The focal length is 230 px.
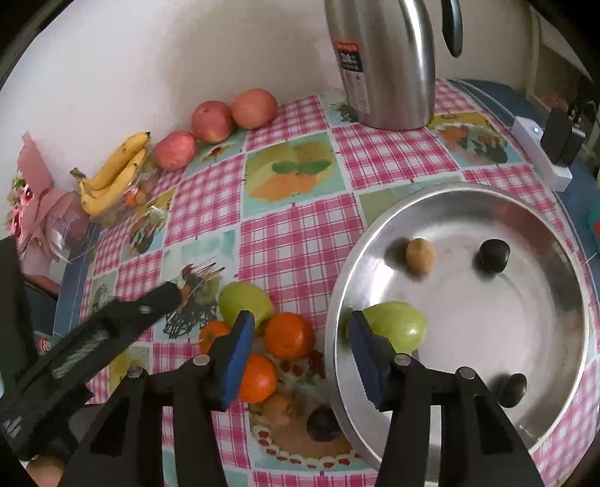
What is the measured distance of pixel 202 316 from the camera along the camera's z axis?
0.694 feet

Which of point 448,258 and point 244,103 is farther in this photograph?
point 244,103

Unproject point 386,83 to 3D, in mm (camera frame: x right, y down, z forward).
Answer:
(97, -195, 189)

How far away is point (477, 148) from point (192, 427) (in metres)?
0.34

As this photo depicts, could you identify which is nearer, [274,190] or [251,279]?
[251,279]

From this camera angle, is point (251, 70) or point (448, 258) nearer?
point (448, 258)

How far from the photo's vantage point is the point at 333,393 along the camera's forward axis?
12.2 cm

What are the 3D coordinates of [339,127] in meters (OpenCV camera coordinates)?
(0.055, -0.178, 0.273)

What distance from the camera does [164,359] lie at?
203 millimetres

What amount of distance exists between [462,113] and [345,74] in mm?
183

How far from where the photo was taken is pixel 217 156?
1.065ft

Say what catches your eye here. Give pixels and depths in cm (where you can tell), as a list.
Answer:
- green fruit [397, 323]: 12.5 cm
- metal tray [562, 262]
- small brown fruit [419, 255]: 15.4 cm
- steel kettle [383, 64]
- white power strip [539, 157]

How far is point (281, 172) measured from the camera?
0.844ft

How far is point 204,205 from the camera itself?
10.88 inches

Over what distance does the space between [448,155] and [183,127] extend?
44.4cm

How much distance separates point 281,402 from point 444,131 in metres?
0.34

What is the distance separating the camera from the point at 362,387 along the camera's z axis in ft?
0.45

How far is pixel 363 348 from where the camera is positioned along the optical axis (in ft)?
0.29
